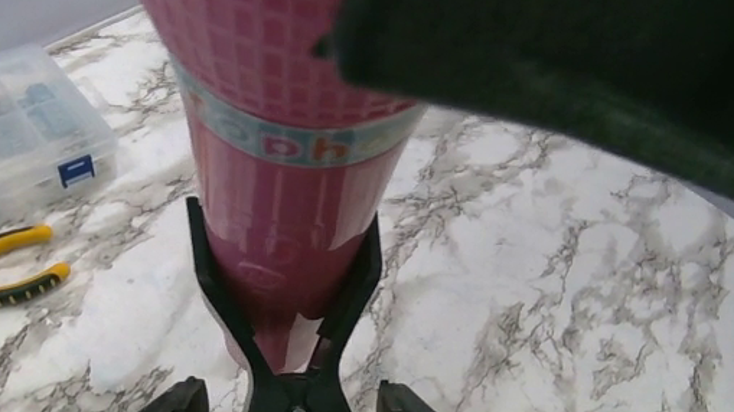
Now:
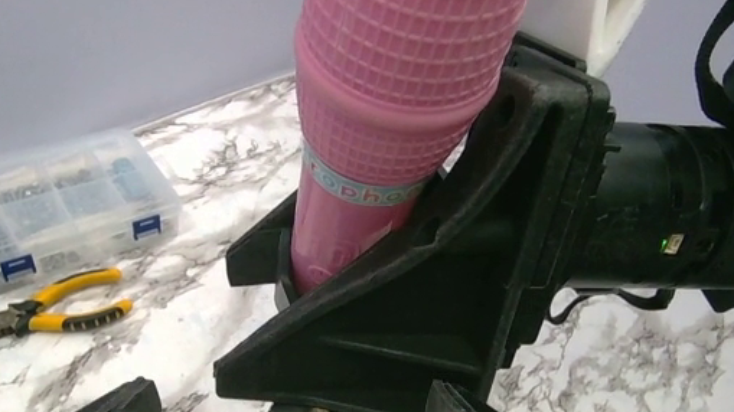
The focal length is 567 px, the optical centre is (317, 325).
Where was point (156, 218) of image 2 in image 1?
[87, 159]
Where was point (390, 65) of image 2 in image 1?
moved
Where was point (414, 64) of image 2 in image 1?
moved
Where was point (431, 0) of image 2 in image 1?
moved
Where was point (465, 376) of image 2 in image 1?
moved
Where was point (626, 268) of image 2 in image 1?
moved
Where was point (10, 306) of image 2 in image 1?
out of view
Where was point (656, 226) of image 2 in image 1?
moved
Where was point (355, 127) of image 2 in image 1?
moved
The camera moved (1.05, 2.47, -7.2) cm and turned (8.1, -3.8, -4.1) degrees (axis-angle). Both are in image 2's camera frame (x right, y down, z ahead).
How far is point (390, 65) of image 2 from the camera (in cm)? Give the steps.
Same point in image 1: it moved, so can't triangulate
Estimated depth ≈ 10.8 cm
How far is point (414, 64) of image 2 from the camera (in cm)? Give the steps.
Same point in image 1: it moved, so can't triangulate
Estimated depth ≈ 10.7 cm
